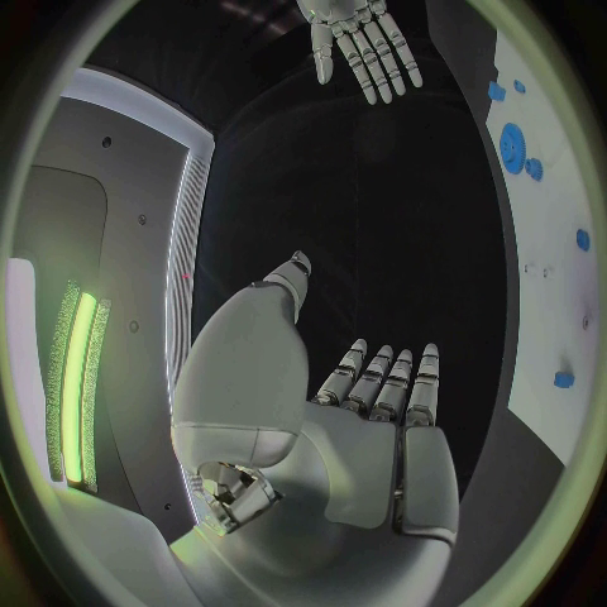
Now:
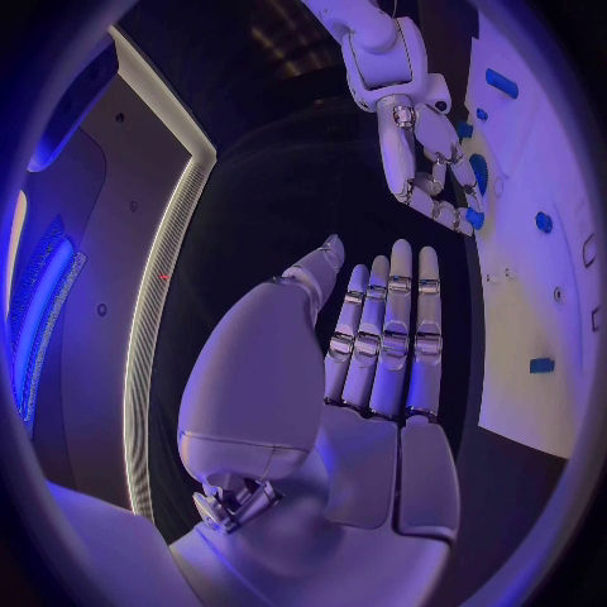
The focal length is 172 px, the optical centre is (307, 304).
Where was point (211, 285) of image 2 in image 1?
[236, 274]
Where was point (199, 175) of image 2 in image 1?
[200, 165]
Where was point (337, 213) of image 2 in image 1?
[356, 178]
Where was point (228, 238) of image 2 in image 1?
[244, 223]
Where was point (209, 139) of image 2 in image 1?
[203, 126]
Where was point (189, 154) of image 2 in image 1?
[185, 149]
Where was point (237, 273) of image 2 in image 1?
[260, 258]
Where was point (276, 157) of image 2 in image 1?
[278, 127]
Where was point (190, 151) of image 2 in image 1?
[186, 144]
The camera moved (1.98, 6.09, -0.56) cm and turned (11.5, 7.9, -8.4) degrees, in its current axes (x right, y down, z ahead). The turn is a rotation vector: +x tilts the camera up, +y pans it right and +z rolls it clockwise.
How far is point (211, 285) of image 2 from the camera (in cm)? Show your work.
In image 1: (236, 274)
Lens distortion: too large to triangulate
Depth by eye ≈ 82.9 cm
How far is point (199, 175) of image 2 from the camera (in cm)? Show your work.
In image 1: (200, 165)
Lens distortion: too large to triangulate
Depth by eye ≈ 123.8 cm
